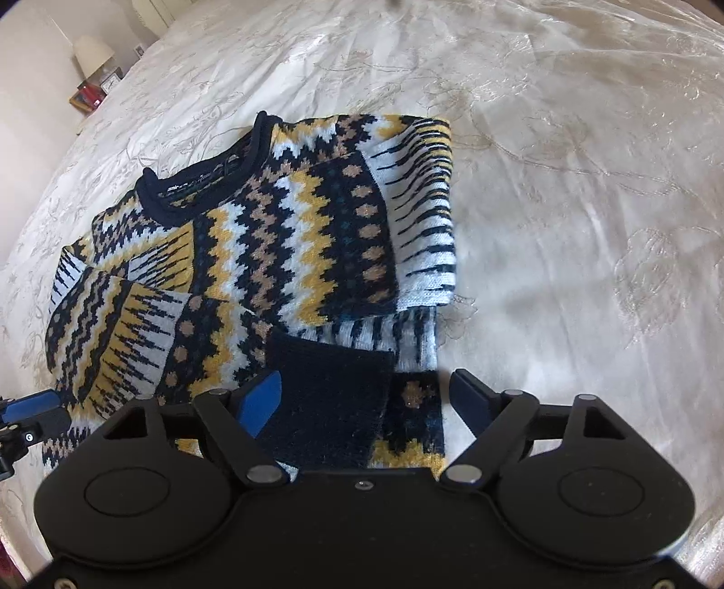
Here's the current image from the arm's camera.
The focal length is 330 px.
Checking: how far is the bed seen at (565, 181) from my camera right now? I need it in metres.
Estimated at 0.165 m.
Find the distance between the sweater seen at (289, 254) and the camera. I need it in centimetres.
Roughly 20.7 cm from the viewpoint.
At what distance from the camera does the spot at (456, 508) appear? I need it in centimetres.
4.7 cm from the camera.
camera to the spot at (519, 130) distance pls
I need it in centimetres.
The camera is 18.9 cm from the spot at (519, 130).
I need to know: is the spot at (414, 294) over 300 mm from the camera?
no
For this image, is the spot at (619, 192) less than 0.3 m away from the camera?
yes
